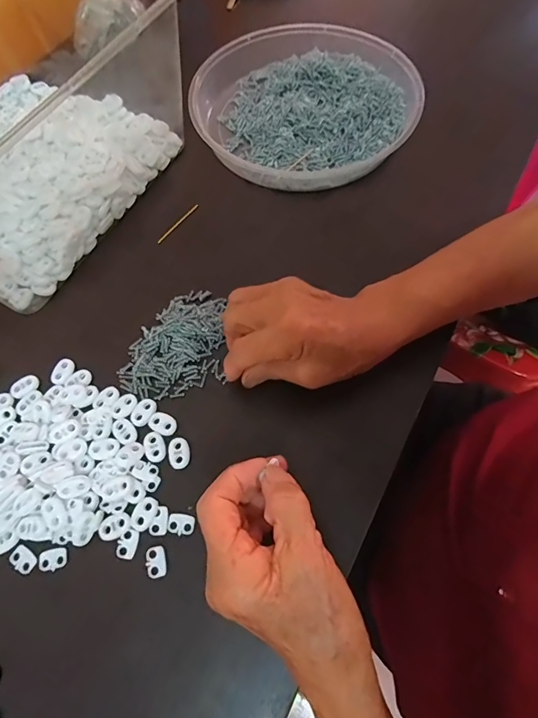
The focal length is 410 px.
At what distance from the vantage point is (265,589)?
0.640ft

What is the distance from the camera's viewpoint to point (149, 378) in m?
0.327

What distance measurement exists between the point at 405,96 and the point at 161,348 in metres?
0.360

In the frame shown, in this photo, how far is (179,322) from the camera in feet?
1.116

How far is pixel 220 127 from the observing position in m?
0.441

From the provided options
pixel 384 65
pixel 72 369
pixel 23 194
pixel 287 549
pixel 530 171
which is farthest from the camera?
pixel 530 171

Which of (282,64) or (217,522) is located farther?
(282,64)

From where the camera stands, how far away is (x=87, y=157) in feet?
1.249

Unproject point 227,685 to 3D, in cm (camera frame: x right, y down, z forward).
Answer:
(-2.6, 19.9, 25.7)

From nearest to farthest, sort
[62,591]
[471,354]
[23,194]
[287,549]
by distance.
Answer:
[287,549], [62,591], [23,194], [471,354]

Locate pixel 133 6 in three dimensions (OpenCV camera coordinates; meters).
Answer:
(-0.175, -0.454, 0.497)

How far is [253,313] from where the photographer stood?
279mm

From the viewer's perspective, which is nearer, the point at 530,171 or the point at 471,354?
the point at 471,354

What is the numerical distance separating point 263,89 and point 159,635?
52.9cm

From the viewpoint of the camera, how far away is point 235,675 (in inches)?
10.20

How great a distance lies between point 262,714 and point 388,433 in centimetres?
19.6

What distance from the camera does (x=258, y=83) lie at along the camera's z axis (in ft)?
1.532

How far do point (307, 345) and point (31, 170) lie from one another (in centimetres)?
32.5

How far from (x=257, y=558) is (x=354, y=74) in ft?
1.625

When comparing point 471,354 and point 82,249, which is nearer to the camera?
point 82,249

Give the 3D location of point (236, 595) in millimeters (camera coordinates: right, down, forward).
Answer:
(-16, 109, 192)

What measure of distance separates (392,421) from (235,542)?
0.177m

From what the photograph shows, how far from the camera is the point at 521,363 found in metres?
0.669
